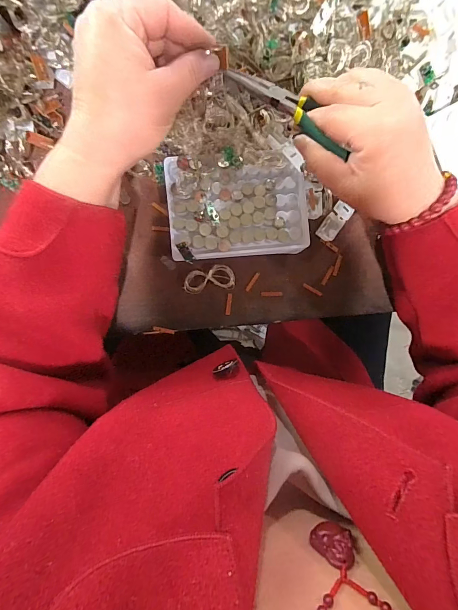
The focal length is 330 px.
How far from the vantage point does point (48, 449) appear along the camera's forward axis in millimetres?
215

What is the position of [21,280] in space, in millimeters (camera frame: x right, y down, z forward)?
(-145, -17, 231)

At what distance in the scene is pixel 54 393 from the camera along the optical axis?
9.62 inches

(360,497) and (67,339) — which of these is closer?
(360,497)

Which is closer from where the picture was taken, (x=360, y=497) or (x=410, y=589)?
(x=410, y=589)

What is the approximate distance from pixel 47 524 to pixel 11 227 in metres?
0.181

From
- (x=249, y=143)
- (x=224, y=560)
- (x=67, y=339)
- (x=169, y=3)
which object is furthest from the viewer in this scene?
(x=249, y=143)

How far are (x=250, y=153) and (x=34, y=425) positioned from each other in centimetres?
27.2

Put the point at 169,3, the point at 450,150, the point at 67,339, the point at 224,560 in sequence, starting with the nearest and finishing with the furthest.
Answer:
the point at 224,560 < the point at 169,3 < the point at 67,339 < the point at 450,150

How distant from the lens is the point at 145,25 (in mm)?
196

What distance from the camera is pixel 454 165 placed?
13.49 inches

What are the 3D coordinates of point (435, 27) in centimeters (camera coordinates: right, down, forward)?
(20.1, -27.1, 32.3)

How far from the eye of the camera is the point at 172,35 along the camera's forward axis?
0.210 metres

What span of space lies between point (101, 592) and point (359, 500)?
0.450ft

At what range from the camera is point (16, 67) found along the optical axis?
29.4 centimetres

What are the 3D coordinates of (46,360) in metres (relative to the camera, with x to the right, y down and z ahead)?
(-0.137, 0.042, 0.248)

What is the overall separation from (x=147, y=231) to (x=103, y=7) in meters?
0.177

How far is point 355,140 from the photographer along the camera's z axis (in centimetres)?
22.7

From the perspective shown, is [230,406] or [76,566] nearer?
[76,566]

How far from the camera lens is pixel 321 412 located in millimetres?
224

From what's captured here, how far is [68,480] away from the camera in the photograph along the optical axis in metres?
0.187

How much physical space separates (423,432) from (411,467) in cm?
6.8

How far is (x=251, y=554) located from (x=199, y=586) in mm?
28
